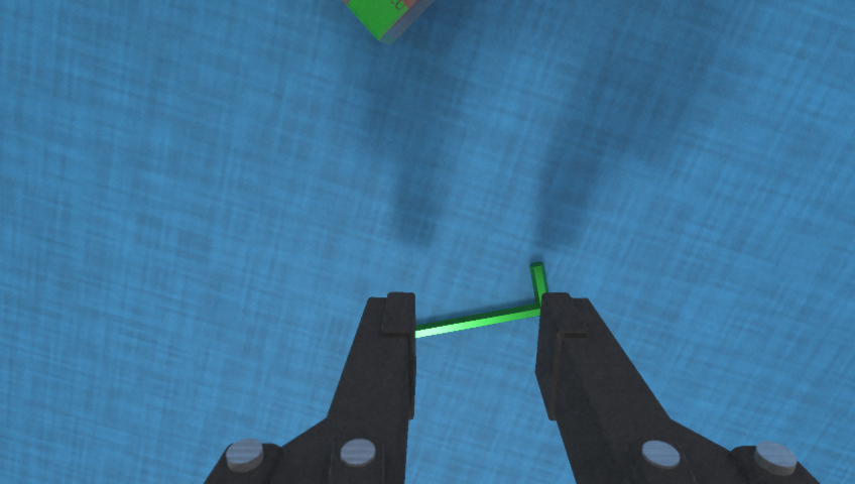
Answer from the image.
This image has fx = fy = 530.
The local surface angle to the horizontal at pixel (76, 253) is 0°.
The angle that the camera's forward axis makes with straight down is 18°.
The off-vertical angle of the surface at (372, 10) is 90°.
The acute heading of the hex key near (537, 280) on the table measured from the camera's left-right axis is 13°.
